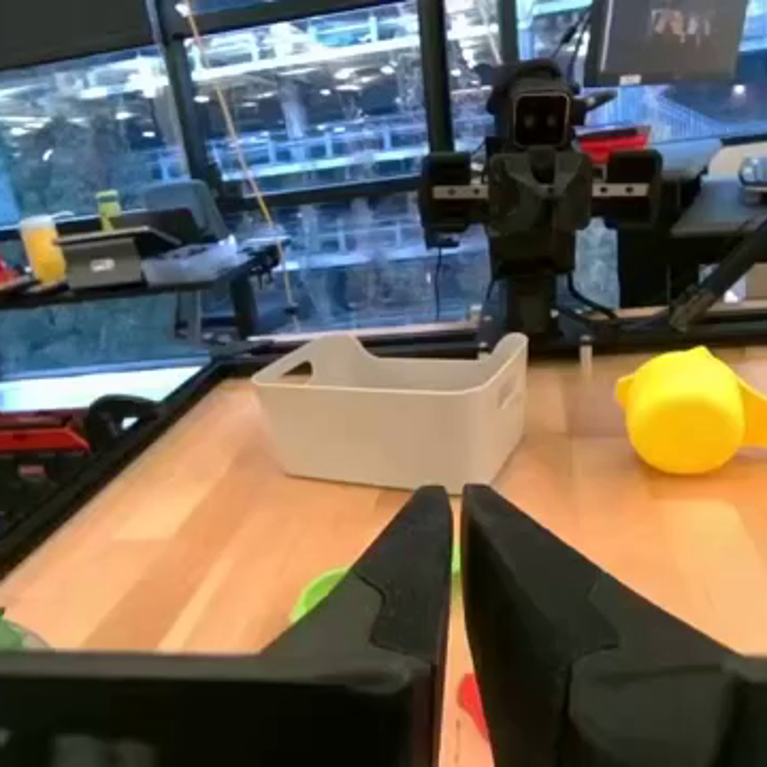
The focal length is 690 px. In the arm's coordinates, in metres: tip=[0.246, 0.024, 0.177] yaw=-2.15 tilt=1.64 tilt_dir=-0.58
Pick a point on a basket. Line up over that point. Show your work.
Basket: pixel (405, 425)
Spot straight below the gripper: below the image
Gap right in the image ≈ -0.009 m
Gap up in the image ≈ 0.354 m
Image right, in the arm's axes = (cos(yaw), sin(yaw)) = (cos(-2.15), sin(-2.15)) = (-0.547, -0.837)
Image up, in the arm's axes = (-sin(yaw), cos(yaw)) = (0.837, -0.547)
Move = gap right · image right + gap up · image up = -0.009 · (-0.547, -0.837) + 0.354 · (0.837, -0.547) = (0.301, -0.186) m
Target = tip + move = (0.246, 0.024) + (0.301, -0.186) = (0.547, -0.162) m
Distance to move = √(0.301² + (-0.186)²) = 0.354 m
Lined up to begin with (within 0.02 m)? 0.354 ≥ 0.02, so no
